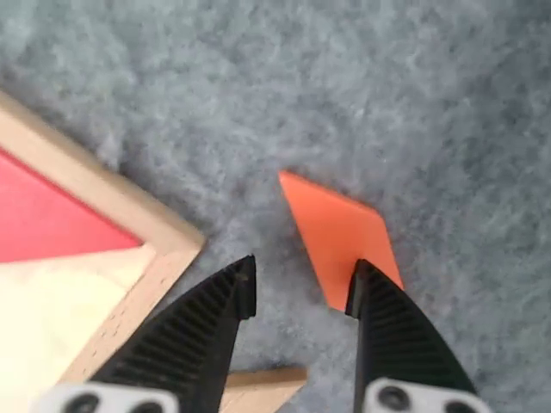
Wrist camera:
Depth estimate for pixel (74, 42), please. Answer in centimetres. 10.9 cm
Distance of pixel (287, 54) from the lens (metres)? 0.111 m
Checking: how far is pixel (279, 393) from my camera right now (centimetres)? 14.5 cm
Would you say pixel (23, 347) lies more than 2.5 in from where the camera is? Yes
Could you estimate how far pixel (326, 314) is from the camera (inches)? 5.5 in
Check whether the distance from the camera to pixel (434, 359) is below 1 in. No
